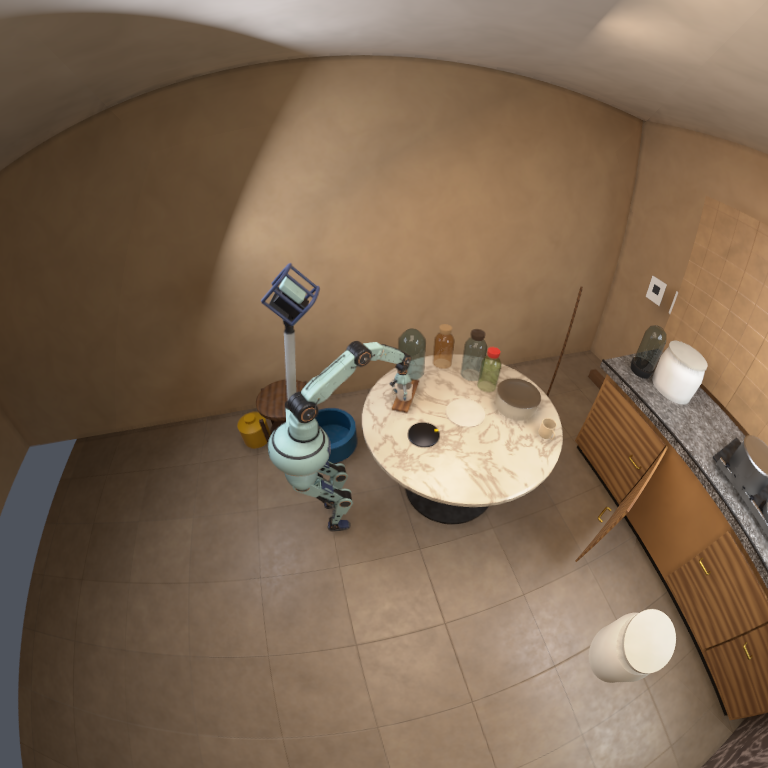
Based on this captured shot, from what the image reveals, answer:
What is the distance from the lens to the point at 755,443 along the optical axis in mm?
1144

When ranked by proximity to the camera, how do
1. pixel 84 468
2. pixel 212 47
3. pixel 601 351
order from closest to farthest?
pixel 212 47 → pixel 84 468 → pixel 601 351

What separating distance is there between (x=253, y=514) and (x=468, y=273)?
2.64 metres

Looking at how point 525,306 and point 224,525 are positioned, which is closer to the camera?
point 224,525

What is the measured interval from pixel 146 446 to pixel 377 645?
2748 millimetres

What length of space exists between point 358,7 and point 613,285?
3.70 meters

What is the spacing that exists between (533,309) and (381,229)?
71.05 inches

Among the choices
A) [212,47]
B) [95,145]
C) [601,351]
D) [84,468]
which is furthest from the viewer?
[601,351]

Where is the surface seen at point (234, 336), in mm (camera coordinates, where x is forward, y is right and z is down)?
(2662, -1251, -398)

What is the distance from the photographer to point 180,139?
5.213 feet

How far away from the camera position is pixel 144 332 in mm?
2385

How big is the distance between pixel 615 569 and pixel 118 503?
4047 mm

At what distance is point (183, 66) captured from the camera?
1.08m

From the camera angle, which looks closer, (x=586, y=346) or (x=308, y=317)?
(x=308, y=317)

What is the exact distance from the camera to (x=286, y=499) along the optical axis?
2.42 m

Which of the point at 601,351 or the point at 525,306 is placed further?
the point at 601,351

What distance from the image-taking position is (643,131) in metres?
2.05

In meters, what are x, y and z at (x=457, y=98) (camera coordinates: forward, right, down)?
(1.827, 0.530, -2.060)

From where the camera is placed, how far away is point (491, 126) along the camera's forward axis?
6.568ft

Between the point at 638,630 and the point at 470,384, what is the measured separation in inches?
68.28

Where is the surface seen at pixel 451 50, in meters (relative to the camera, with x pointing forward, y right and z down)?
(1.373, 0.419, -2.068)

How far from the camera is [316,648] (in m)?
1.59

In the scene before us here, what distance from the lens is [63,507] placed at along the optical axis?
2123 millimetres
